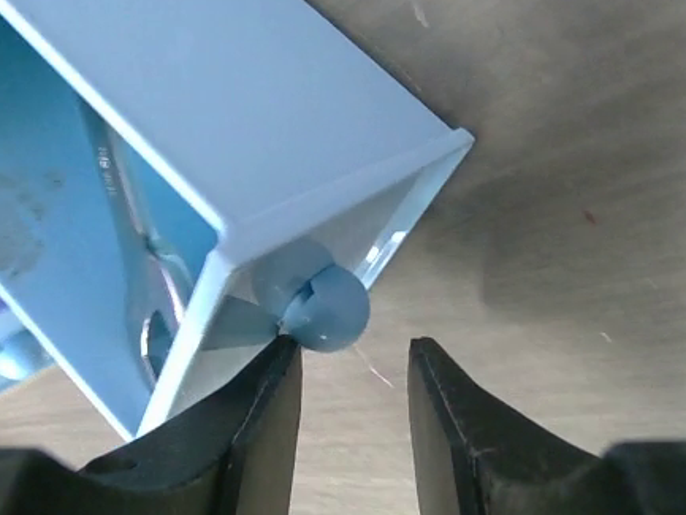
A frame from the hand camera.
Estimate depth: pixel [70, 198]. ~0.176 m
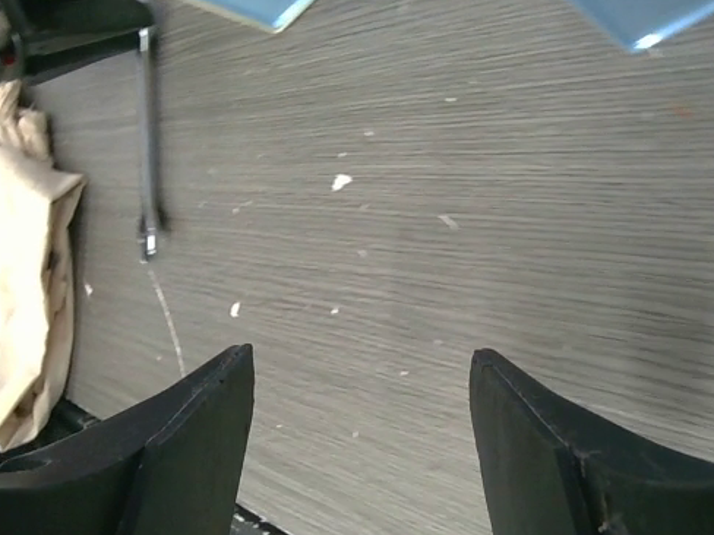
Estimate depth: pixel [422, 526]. ~0.249 m
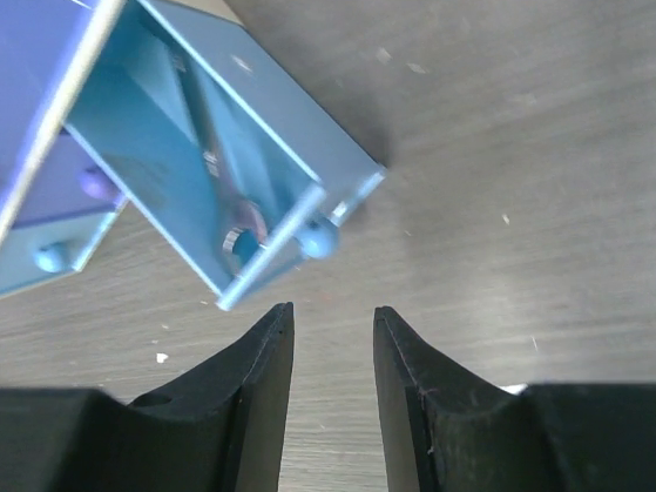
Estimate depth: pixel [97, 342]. ~0.367 m
